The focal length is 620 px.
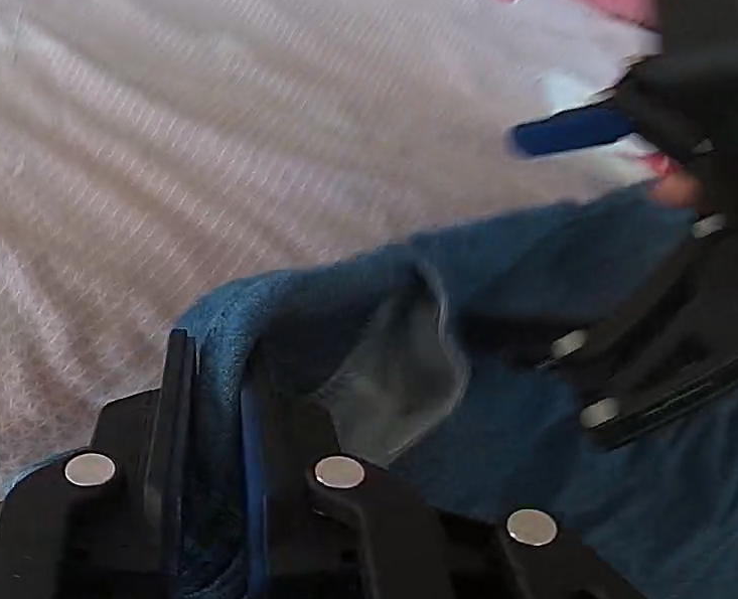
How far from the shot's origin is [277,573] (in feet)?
0.222

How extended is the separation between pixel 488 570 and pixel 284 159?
0.767 ft

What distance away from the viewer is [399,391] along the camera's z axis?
0.145 metres

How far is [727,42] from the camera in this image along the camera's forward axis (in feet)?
0.385

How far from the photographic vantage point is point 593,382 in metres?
0.177

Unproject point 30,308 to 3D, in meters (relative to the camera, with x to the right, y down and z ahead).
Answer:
(-0.109, 0.005, 0.182)

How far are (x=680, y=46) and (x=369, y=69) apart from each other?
0.871 ft

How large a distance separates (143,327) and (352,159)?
0.477 feet

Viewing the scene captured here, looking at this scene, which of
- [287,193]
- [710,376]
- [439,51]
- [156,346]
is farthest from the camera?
[439,51]

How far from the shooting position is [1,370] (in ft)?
0.540

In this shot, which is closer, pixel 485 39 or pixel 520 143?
pixel 520 143

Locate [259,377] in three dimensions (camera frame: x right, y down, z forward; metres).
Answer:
(-0.018, 0.013, 0.103)

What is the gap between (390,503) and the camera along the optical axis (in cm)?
7.7

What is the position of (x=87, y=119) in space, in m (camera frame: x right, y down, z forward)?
(-0.123, -0.079, 0.246)

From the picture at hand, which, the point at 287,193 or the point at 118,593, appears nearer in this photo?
the point at 118,593

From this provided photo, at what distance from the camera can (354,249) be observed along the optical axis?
0.851 feet

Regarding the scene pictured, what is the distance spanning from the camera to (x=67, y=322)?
186mm

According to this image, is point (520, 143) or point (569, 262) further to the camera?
point (520, 143)

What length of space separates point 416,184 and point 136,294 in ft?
0.509

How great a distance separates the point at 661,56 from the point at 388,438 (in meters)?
0.109

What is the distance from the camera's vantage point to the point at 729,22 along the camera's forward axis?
4.72 inches

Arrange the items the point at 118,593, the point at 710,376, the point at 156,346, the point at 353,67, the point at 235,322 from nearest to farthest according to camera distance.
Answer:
the point at 118,593 < the point at 235,322 < the point at 710,376 < the point at 156,346 < the point at 353,67

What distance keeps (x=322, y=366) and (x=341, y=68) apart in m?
0.264
